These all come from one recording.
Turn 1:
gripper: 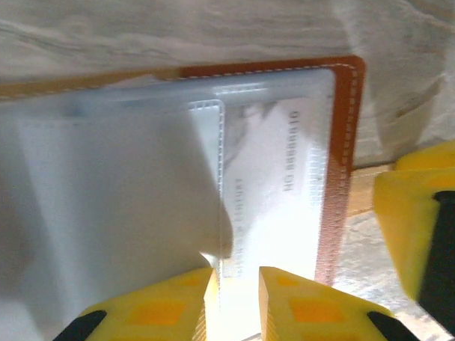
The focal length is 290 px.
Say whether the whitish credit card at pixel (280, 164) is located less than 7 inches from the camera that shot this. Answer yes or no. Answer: Yes.
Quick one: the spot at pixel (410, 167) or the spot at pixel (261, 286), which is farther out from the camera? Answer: The spot at pixel (410, 167) sits farther back.
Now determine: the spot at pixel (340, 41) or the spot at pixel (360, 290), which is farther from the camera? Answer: the spot at pixel (360, 290)
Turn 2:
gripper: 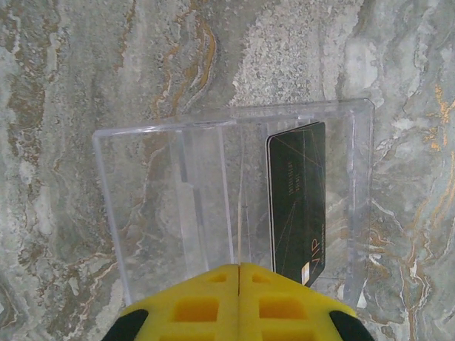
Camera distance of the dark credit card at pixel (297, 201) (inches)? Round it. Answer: 5 inches from the camera.
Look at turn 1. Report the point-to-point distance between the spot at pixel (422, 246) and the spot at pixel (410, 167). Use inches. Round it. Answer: About 2 inches apart.
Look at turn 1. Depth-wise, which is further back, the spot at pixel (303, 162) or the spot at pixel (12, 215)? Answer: The spot at pixel (303, 162) is more distant.
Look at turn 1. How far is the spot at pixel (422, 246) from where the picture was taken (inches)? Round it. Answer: It's 3 inches away.
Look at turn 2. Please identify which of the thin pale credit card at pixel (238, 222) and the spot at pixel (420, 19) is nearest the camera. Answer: The spot at pixel (420, 19), by the look of it.
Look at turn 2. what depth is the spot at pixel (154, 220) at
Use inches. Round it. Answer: The spot at pixel (154, 220) sits about 8 inches away.
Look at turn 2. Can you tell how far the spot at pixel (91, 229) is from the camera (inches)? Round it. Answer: Somewhere near 8 inches.
